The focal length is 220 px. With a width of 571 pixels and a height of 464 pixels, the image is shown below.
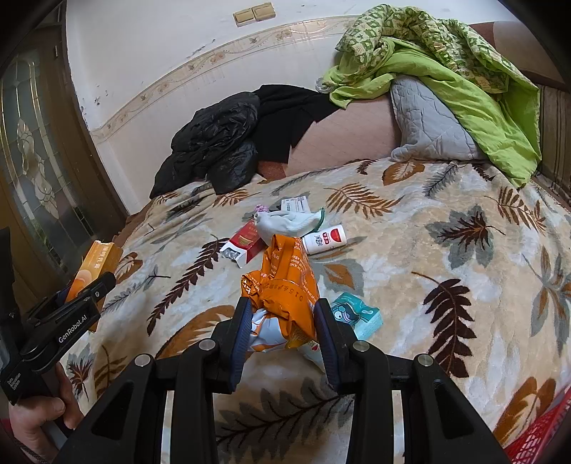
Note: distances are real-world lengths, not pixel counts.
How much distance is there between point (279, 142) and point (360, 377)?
67.5cm

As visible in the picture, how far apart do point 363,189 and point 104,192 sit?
1244 mm

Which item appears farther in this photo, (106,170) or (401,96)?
(106,170)

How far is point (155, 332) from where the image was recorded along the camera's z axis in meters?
0.261

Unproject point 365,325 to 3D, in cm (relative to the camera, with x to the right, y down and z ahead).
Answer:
(7.6, 7.0, 17.8)

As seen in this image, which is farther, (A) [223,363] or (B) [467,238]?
(B) [467,238]

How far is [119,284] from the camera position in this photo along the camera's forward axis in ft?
1.309

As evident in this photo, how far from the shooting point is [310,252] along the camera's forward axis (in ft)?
1.013

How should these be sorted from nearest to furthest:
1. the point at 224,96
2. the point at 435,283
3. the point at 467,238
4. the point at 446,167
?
the point at 435,283 < the point at 467,238 < the point at 446,167 < the point at 224,96

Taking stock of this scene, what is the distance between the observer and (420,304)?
194mm

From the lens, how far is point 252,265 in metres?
0.337

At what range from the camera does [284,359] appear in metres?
0.195

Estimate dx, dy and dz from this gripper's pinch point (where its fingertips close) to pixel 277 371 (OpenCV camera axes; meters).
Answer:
(-0.005, 0.082, 0.057)

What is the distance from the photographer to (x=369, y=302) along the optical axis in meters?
0.221

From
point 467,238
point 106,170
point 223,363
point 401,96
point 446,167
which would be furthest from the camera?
point 106,170

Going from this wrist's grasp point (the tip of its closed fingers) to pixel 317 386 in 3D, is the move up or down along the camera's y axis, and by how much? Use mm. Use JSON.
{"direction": "down", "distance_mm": 86}

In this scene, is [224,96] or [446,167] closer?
[446,167]

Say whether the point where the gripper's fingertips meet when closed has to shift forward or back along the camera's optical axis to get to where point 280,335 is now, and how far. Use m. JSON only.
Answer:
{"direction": "back", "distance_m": 0.023}

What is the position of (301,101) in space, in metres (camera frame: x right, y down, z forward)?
(0.066, -0.485, 0.612)

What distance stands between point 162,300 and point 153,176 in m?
0.974

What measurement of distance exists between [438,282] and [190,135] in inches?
31.71

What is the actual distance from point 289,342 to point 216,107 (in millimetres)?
799

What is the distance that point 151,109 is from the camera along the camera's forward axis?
77.8cm

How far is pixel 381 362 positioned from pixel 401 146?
66.3 cm

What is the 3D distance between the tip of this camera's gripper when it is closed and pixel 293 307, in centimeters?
2.5

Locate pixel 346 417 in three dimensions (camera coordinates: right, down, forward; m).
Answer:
(0.053, 0.138, 0.133)

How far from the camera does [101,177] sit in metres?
0.850
